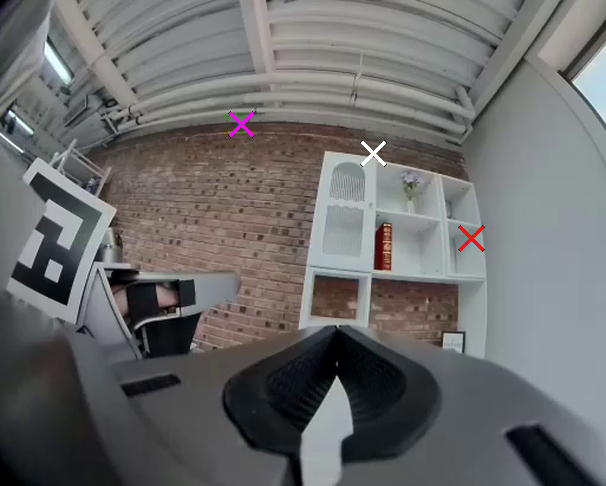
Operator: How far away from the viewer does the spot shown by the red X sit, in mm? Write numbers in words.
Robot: seven hundred eighty-three millimetres
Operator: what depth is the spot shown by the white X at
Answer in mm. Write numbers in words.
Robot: one thousand two hundred ninety-one millimetres
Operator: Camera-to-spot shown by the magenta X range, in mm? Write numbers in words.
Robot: one thousand five hundred fifty millimetres
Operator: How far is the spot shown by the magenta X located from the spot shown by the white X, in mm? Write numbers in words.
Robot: one thousand two hundred eighty-four millimetres
